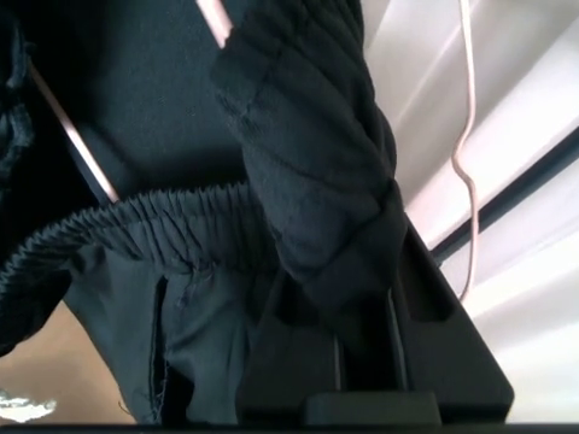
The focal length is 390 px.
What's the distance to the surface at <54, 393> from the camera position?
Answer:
101.6 centimetres
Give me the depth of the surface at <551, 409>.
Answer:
97.1 centimetres
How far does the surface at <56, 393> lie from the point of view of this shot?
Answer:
101.7 centimetres
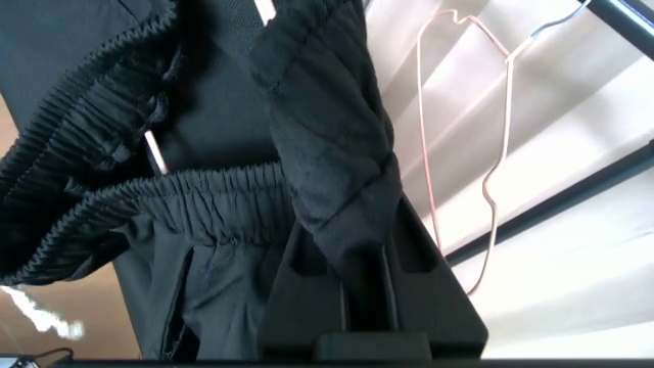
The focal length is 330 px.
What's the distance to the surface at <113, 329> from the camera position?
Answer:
100.8 centimetres
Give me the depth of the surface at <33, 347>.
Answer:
90.2 centimetres
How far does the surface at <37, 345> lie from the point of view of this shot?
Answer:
90.5 centimetres
